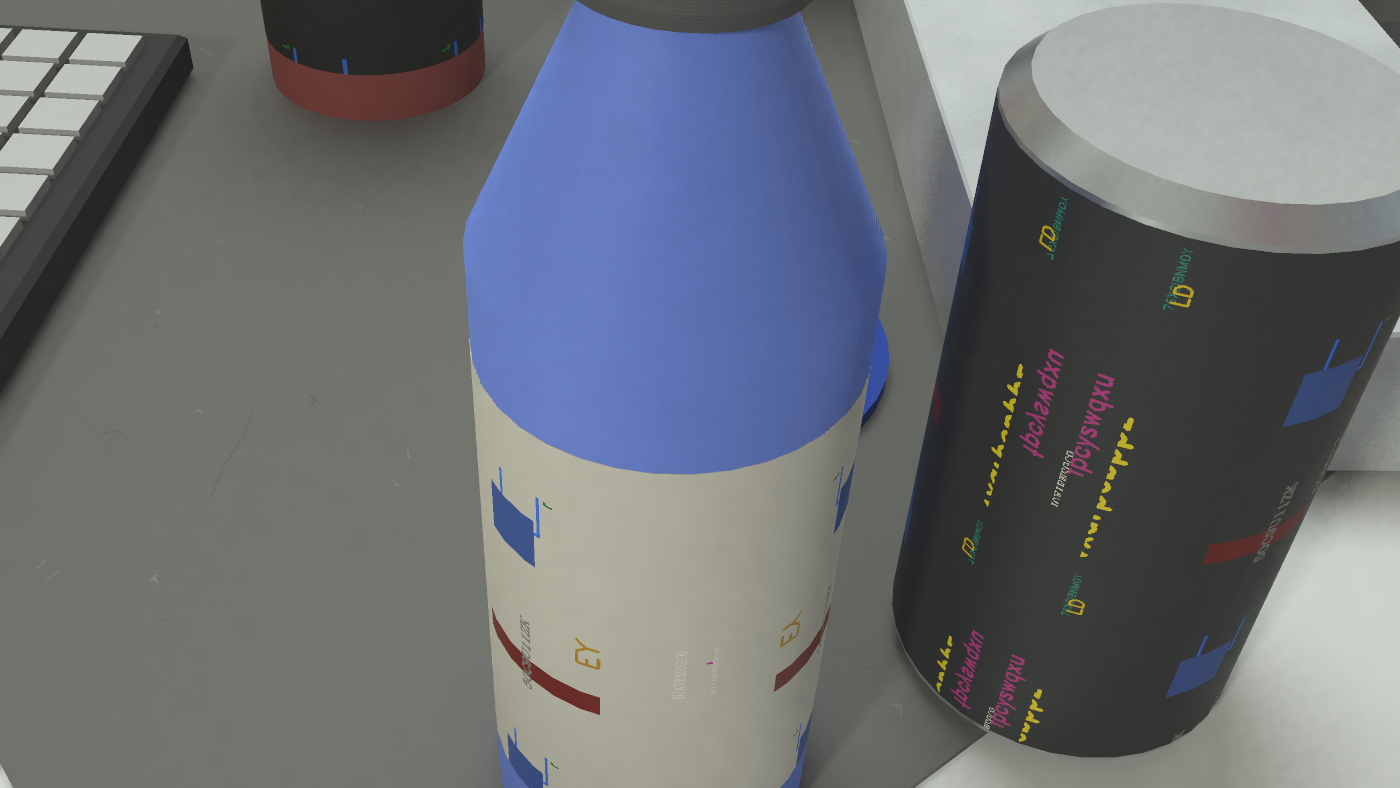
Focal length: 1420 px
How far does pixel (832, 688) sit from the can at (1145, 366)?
About 0.102 metres.
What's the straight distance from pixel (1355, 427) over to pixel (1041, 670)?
~0.120 metres
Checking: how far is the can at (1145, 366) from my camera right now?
Looks like 0.201 metres.
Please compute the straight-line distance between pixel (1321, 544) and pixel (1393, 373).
The distance is about 0.040 metres.
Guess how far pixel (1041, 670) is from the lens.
Its depth is about 0.247 metres.
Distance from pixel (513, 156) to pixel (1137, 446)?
Approximately 0.102 metres.
